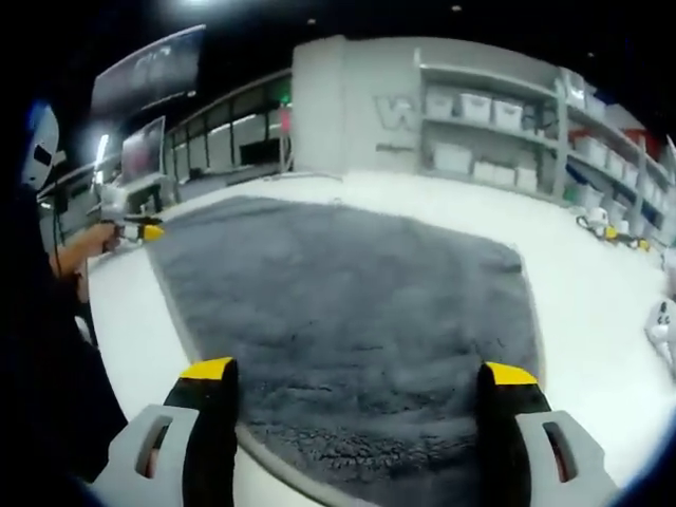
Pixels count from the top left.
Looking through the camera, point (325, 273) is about 21 centimetres away.
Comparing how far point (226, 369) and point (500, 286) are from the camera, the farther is point (500, 286).
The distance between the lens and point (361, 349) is 13 centimetres.
